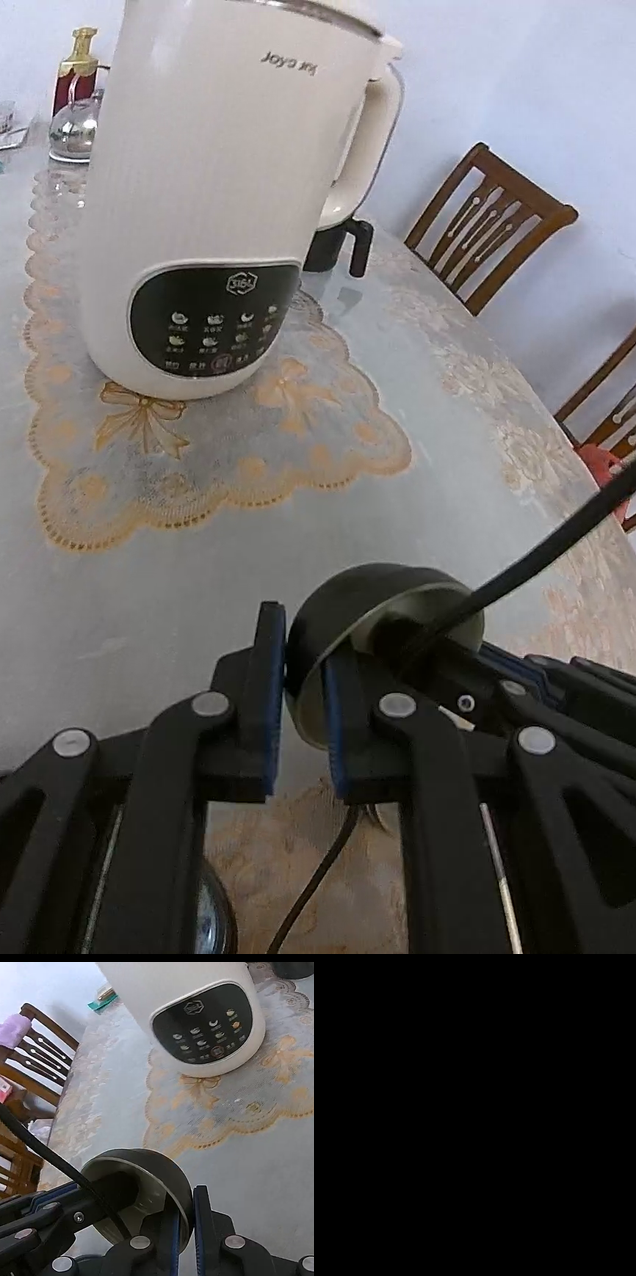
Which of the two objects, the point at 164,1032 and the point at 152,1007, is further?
the point at 164,1032

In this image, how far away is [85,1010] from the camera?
1.215 metres

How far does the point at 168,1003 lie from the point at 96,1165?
184 mm

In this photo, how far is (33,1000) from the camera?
1.145 meters

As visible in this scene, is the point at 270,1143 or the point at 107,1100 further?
the point at 107,1100

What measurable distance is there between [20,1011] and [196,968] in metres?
1.028

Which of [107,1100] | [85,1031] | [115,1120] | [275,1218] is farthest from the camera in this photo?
[85,1031]

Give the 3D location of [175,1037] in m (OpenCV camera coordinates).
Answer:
(0.020, -0.091, 0.269)

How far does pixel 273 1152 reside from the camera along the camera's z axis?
0.232 meters

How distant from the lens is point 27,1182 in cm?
71.0

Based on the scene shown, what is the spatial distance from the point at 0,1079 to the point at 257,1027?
5.773 feet

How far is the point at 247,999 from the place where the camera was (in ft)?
0.808

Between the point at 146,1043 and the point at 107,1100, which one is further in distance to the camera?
the point at 146,1043

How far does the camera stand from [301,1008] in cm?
31.6

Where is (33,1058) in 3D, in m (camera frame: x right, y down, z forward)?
(-0.517, -0.251, 0.930)

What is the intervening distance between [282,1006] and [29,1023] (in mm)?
971

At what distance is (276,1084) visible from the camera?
272mm

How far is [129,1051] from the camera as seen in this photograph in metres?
0.500

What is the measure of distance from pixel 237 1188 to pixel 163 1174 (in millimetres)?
161

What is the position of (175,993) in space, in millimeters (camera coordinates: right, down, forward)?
(15, -125, 226)

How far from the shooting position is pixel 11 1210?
11.7 centimetres

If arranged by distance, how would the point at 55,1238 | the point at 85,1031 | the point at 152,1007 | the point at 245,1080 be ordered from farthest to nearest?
the point at 85,1031 → the point at 245,1080 → the point at 152,1007 → the point at 55,1238

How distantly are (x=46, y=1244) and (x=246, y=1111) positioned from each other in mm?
255
